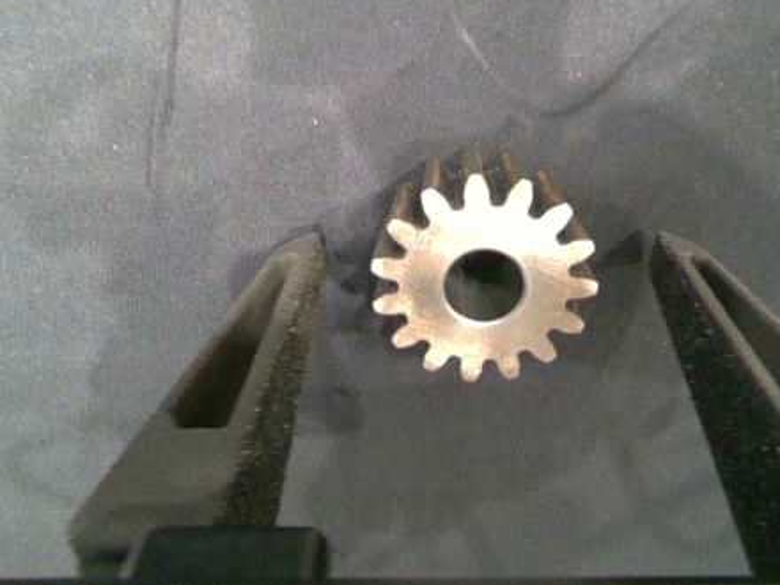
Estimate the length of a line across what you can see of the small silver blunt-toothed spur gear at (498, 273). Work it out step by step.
Real size ≈ 3.6 cm
Endpoints: (386, 231), (573, 301)
Apparent size = √((573 − 386)² + (301 − 231)²) = 200 px
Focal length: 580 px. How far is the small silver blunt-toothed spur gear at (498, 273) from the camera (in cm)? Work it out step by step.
Depth = focal length × real size ÷ apparent size = 580 × 3.6 ÷ 200 = 10.4 cm
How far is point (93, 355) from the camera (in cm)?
14.0
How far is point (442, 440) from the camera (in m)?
0.15
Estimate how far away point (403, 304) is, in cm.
10.4
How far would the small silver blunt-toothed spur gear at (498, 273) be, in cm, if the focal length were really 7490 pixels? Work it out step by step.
Depth = focal length × real size ÷ apparent size = 7490 × 3.6 ÷ 200 = 134.8 cm
